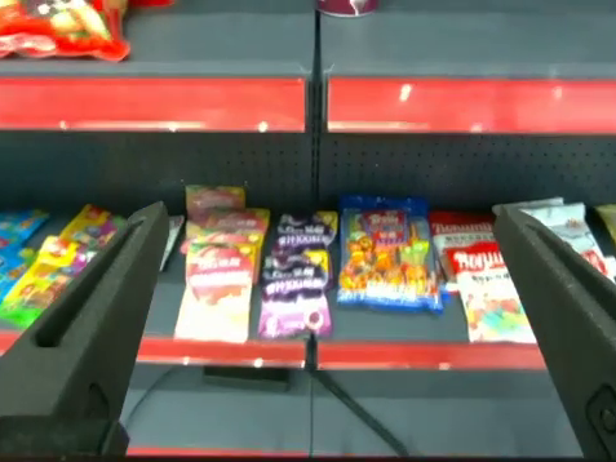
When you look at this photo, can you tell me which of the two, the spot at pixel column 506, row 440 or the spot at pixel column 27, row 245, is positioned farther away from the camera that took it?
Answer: spot at pixel column 506, row 440
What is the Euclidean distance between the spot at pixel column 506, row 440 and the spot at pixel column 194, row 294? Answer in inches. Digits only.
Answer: 28.9
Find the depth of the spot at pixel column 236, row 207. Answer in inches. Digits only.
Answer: 31.8
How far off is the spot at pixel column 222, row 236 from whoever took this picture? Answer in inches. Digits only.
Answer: 28.6
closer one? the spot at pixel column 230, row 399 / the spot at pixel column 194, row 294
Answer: spot at pixel column 194, row 294
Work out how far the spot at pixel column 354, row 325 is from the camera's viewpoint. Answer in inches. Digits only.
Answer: 25.2
